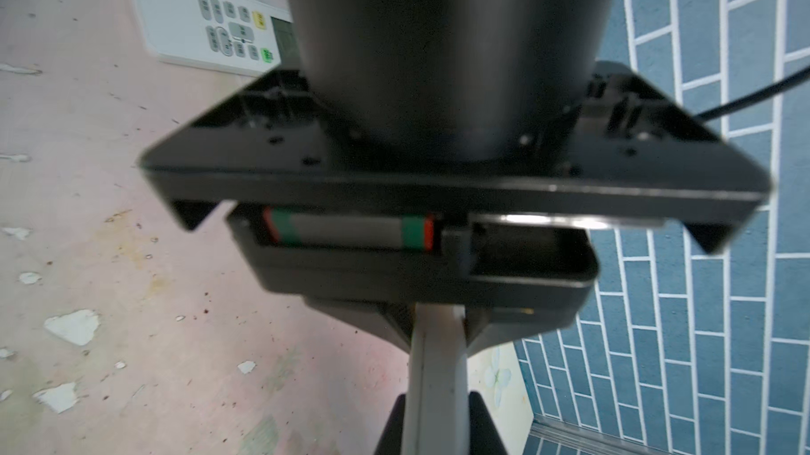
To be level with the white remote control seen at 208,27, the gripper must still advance 0.201 m.
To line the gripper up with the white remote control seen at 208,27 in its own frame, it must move 0.117 m up.
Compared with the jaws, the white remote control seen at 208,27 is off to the left.
